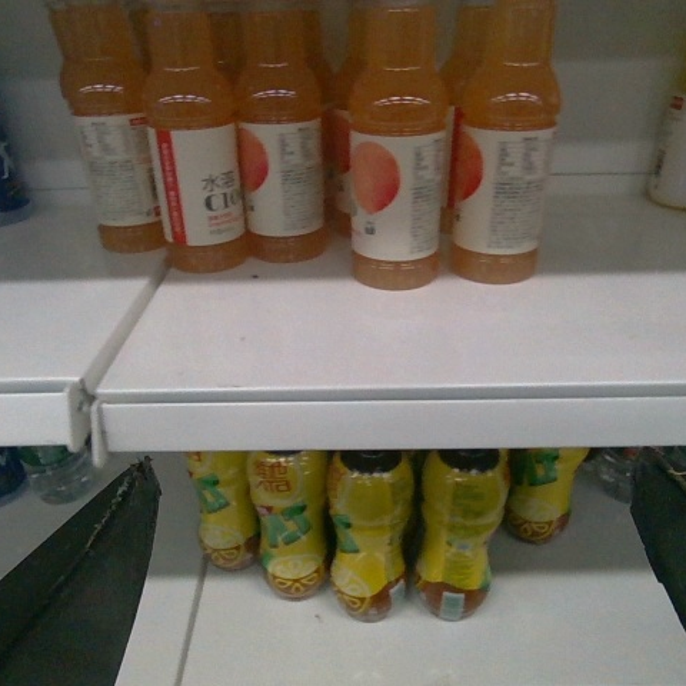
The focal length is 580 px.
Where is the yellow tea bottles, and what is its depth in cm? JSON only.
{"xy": [370, 538], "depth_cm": 44.3}
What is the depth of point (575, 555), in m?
0.565
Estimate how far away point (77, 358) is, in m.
0.329
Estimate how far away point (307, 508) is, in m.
0.457
